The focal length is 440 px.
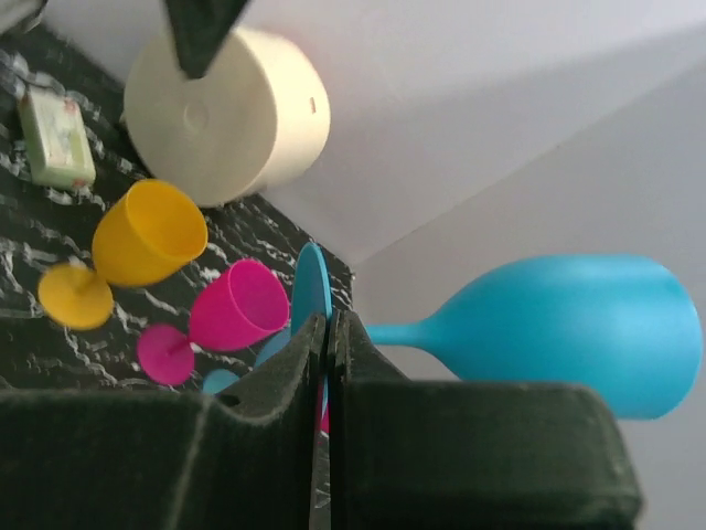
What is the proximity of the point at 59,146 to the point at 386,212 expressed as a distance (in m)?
0.62

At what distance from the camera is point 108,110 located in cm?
63.2

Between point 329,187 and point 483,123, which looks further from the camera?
point 329,187

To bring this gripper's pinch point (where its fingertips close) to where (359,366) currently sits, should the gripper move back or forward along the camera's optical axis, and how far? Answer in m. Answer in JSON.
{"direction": "back", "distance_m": 0.057}

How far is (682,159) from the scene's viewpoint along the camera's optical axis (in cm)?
67.4

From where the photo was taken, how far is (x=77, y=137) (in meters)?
0.52

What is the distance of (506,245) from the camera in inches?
31.83

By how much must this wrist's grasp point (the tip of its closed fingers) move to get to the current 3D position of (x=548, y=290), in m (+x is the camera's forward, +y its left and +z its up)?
(0.027, -0.088, 0.008)

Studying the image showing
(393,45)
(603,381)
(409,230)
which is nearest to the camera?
(603,381)

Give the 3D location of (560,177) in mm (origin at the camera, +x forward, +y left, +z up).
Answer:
(803, -385, 171)

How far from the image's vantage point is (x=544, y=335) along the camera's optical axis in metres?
0.17

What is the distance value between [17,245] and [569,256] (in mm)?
506

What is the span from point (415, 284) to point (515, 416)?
2.888 ft

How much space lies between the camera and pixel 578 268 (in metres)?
0.18

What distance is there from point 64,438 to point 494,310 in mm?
169

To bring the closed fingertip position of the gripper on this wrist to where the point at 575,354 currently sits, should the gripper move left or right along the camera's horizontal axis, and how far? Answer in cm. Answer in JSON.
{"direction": "right", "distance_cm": 9.4}

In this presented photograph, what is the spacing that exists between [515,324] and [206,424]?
0.16m

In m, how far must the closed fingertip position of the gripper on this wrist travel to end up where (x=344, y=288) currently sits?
0.80

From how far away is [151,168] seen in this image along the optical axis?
0.62 metres

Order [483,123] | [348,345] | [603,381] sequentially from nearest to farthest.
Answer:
[348,345] < [603,381] < [483,123]

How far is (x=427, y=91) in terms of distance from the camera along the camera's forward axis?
0.77 metres

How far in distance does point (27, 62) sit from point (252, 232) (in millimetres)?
384

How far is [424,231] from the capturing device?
96.8 cm

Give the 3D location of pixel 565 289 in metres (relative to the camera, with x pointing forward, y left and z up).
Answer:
(0.175, -0.086, -0.008)

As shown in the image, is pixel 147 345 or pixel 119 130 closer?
pixel 147 345

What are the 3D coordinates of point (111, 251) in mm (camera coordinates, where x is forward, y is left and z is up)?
(373, 209, 15)

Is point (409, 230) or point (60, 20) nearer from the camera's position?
point (60, 20)
